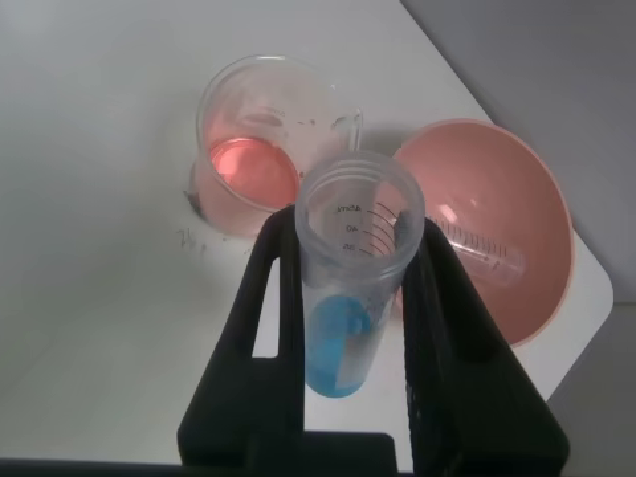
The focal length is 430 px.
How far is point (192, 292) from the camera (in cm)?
28.4
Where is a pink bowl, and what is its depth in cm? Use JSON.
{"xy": [492, 191], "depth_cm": 31.9}
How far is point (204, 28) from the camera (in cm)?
31.1
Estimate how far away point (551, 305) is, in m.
0.28
